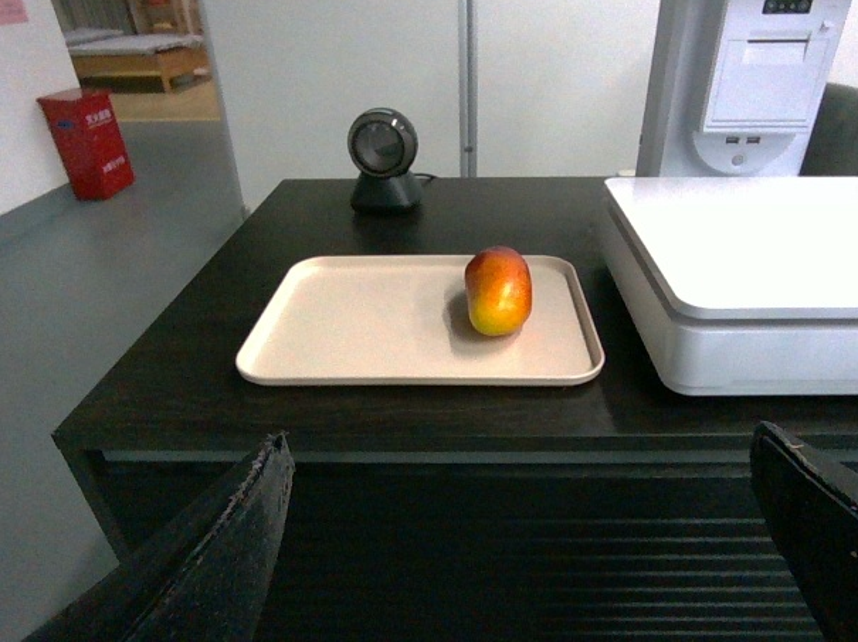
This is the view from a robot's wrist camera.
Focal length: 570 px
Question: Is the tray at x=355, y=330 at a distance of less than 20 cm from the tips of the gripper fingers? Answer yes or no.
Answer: No.

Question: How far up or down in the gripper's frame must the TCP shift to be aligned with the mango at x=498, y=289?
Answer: Down: 16.0 cm.

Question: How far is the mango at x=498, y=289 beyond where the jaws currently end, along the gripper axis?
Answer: ~35.6 cm.

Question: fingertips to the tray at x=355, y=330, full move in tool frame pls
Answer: Left: 11.0 cm, then down: 20.7 cm, then forward: 36.7 cm.

